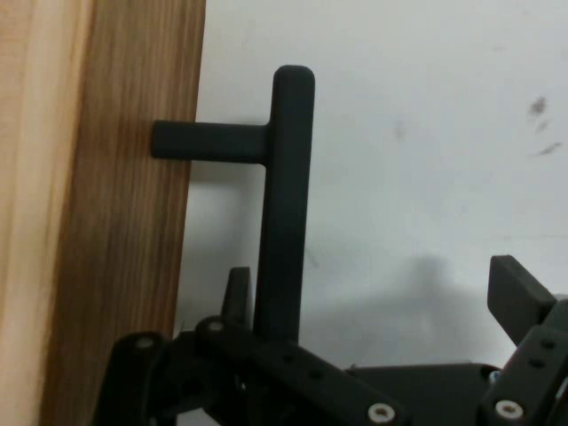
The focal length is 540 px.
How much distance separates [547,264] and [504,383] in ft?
0.46

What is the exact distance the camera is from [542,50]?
0.795 feet

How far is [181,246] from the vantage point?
0.773 feet

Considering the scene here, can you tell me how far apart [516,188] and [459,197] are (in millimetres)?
24

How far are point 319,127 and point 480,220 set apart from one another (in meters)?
0.08

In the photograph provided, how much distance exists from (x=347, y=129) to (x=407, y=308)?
82mm

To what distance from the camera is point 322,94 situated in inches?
9.61

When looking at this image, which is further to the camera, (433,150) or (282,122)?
(433,150)

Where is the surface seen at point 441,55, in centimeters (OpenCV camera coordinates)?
(7.0, -7.1, 24.3)

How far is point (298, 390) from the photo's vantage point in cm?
10.3

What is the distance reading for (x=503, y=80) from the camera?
24.0 centimetres

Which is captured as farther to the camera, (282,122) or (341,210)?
(341,210)

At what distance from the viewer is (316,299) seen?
228 mm

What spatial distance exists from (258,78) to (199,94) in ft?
0.09

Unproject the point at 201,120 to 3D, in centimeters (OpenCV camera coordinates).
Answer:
(-3.8, -4.2, 24.6)

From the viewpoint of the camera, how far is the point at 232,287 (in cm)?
16.4

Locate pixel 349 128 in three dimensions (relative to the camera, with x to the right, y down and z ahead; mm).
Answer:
(29, -38, 240)

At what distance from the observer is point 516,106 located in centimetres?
23.8

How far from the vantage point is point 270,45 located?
0.25 metres

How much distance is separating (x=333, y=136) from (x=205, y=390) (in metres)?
0.14

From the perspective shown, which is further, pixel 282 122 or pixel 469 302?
pixel 469 302
